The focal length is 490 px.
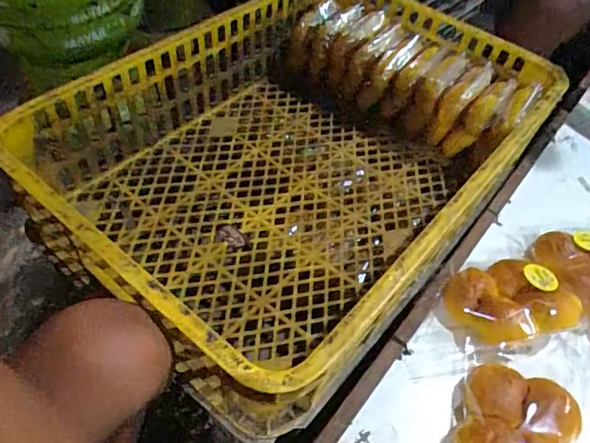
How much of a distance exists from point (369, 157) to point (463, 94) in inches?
6.29

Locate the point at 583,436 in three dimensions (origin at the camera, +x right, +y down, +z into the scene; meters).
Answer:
(0.285, 0.212, 0.480)

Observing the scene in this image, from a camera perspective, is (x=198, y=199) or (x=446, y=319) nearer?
(x=446, y=319)

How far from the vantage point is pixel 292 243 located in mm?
633

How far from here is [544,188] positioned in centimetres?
71.9

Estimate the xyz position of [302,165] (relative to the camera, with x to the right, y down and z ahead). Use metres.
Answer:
(0.011, -0.082, 0.729)

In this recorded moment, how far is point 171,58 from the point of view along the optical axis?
2.144 ft

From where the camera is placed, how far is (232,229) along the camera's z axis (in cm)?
63.5

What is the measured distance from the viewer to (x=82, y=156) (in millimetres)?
649

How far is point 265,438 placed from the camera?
46.3 centimetres

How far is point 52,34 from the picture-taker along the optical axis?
0.764m

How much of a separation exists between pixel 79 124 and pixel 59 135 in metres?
0.027

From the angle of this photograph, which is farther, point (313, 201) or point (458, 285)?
point (313, 201)

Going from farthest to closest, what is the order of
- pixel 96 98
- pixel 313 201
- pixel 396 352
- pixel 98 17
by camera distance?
pixel 98 17 → pixel 313 201 → pixel 96 98 → pixel 396 352

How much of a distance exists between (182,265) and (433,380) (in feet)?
1.033

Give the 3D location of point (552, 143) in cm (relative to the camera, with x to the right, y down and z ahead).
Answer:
(40.6, -12.2, 78.5)

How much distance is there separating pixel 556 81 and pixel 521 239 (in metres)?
0.216

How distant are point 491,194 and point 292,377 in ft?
1.424

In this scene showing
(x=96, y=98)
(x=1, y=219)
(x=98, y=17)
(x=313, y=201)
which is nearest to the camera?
(x=96, y=98)

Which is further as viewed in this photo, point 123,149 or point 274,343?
point 123,149

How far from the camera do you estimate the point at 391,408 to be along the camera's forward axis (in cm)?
49.9

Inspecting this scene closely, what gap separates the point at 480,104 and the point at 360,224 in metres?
0.235

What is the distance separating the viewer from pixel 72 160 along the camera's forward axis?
2.106 ft
